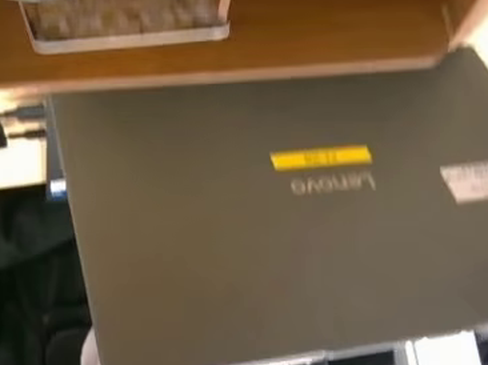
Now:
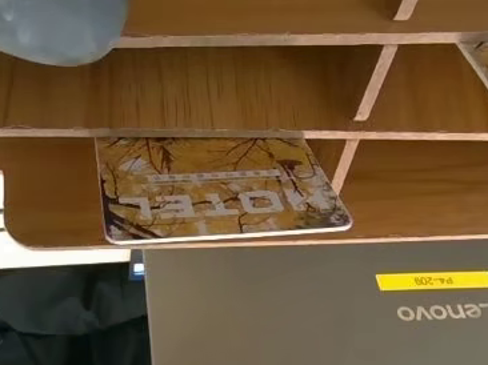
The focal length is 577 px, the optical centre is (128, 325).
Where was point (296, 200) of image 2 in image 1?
[185, 15]
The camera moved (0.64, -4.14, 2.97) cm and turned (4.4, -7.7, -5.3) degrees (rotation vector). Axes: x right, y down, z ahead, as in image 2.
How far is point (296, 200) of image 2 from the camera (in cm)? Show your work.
In image 1: (185, 15)
Lens distortion: small
With the camera's turn undone = (185, 15) rotated by (-4.4, 7.7, 5.3) degrees = (287, 73)
Shift in y = 73 − 200 = -127 px
Pixels from centre = 73 − 325 = -252 px
Depth = (focal length × move down − pixels from centre × move ahead) / shift = (577 × (-4.14) − (-252) × 2.97) / (-127) = (-2388.78 − (-748.44)) / (-127) = -1640.34 / (-127) = 12.9 cm
